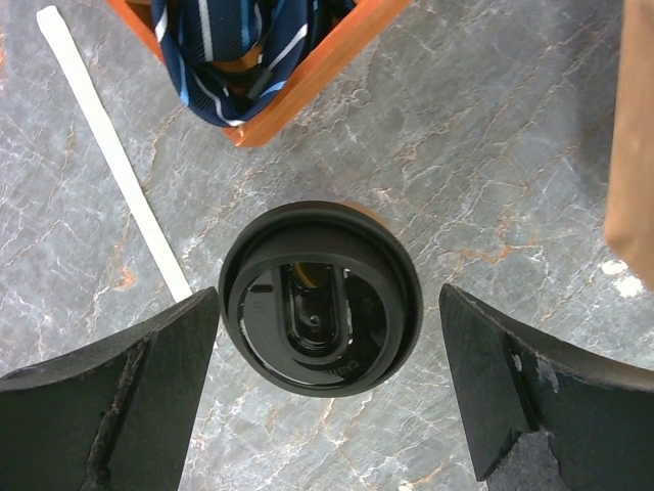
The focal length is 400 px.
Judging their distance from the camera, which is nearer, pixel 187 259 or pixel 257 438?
pixel 187 259

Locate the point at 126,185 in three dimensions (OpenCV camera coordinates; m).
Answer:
(-0.139, -0.041, 0.268)

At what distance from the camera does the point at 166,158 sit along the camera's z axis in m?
0.26

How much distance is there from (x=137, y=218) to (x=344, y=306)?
18.9 centimetres

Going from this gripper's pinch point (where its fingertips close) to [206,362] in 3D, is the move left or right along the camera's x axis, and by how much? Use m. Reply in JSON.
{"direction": "left", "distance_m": 0.040}

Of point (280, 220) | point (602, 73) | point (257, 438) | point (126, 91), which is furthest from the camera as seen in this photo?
point (257, 438)

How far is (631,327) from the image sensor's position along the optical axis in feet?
0.81

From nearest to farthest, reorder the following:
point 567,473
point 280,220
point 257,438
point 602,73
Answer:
point 567,473, point 280,220, point 602,73, point 257,438

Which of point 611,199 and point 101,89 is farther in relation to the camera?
point 101,89

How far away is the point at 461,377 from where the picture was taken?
12.6 cm

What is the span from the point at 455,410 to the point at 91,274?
28.1 cm

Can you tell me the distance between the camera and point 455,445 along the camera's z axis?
0.29 meters

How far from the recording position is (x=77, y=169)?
0.27 metres

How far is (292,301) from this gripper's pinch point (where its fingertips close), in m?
0.02

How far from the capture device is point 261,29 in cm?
19.2

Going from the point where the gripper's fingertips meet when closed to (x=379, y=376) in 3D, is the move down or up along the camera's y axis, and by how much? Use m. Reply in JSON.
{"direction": "down", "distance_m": 0.035}

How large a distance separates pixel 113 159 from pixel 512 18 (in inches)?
10.06

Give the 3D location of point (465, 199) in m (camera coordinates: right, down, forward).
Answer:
(0.080, -0.028, 0.241)

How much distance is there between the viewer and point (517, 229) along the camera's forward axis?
0.24m

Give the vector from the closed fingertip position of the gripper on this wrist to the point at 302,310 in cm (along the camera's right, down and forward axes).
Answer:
(-1.0, 0.6, 0.9)

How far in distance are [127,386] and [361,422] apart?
0.24 m

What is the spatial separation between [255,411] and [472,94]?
0.27m

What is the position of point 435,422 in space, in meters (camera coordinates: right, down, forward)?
(0.074, 0.126, 0.286)

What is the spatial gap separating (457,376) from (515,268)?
0.464ft

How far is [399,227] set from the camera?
0.25 m

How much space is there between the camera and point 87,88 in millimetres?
254

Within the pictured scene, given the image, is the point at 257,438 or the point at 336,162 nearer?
the point at 336,162
